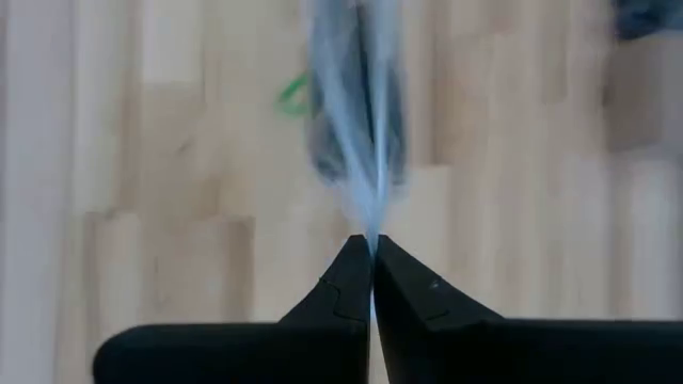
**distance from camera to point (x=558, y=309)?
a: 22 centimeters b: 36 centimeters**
b

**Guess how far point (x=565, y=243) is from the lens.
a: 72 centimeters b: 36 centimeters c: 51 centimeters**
b

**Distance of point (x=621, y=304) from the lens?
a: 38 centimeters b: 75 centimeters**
a

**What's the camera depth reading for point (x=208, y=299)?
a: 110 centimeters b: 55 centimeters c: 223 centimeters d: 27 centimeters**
d

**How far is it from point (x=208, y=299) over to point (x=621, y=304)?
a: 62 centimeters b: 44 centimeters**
b

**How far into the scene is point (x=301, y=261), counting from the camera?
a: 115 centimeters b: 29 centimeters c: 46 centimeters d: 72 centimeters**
b

